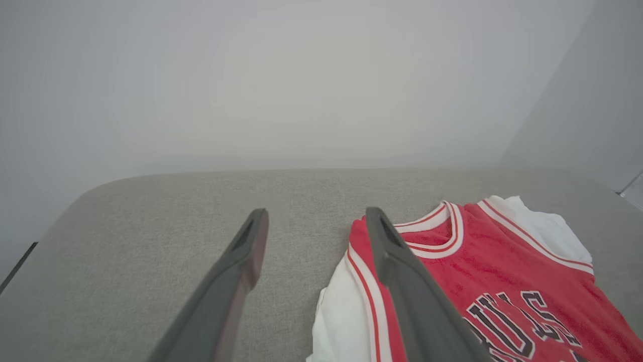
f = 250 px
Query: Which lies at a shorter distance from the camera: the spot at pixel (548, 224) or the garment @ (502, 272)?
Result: the garment @ (502, 272)
